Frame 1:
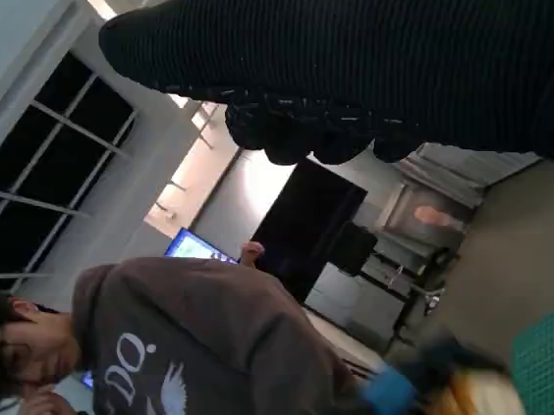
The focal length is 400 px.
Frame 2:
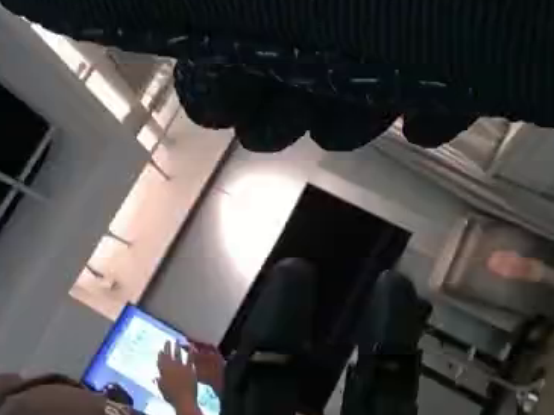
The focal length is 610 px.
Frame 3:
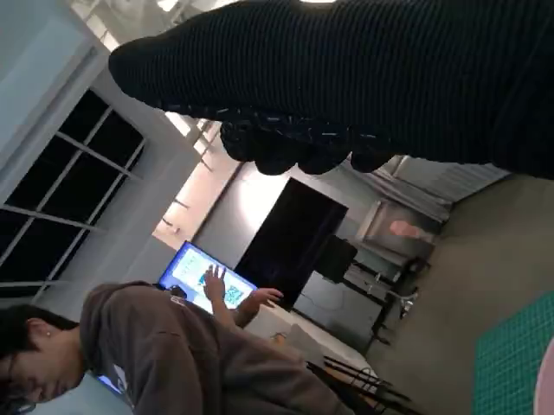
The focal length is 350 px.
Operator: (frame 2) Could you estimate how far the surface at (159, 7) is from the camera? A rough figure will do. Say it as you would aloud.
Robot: Three inches
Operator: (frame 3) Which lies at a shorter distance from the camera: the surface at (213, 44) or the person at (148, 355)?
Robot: The surface at (213, 44)
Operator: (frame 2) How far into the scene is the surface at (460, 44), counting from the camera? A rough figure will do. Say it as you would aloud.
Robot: Three inches
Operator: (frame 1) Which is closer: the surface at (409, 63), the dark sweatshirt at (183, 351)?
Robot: The surface at (409, 63)
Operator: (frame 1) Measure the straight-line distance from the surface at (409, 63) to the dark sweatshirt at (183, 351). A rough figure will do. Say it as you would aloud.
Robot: Twenty-two inches
